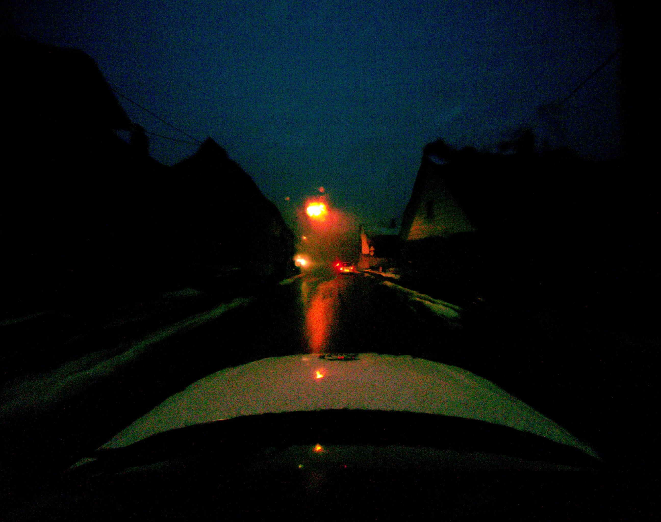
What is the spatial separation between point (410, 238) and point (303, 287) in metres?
30.6

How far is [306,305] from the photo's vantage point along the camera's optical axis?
834cm

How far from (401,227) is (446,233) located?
467 centimetres

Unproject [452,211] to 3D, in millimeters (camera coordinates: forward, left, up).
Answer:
(11261, -5332, 2147)

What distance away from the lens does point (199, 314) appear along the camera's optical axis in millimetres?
6409

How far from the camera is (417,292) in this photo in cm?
1141

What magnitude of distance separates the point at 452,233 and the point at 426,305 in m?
4.59

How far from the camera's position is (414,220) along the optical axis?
14.8 meters

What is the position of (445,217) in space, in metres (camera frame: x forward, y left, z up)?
(11.71, -5.24, 1.98)

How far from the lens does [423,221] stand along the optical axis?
13.7m

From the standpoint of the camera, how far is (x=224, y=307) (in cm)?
766

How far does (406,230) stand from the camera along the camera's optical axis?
1587 centimetres

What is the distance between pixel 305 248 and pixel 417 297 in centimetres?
3495

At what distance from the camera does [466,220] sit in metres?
10.4

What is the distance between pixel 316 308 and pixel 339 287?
6.43 m

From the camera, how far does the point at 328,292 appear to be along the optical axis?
39.8 ft

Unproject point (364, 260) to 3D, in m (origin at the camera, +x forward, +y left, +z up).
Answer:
(36.23, -4.35, -0.16)

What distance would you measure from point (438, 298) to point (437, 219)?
487 centimetres
